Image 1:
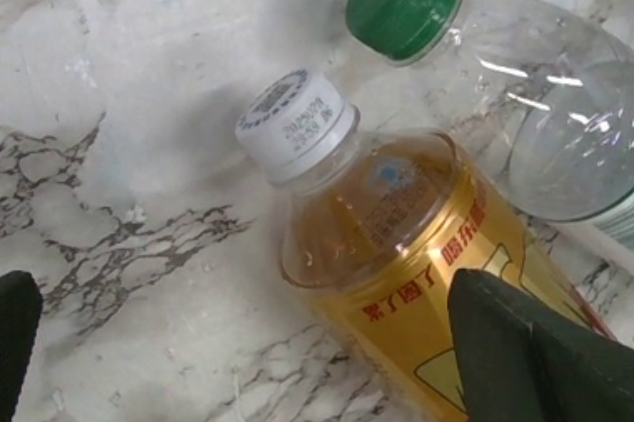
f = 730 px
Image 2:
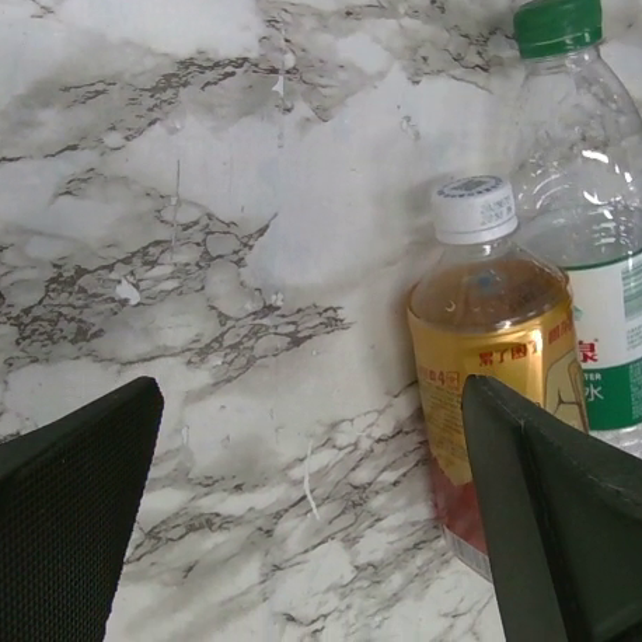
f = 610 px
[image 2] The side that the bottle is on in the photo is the right.
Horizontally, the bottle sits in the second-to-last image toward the right.
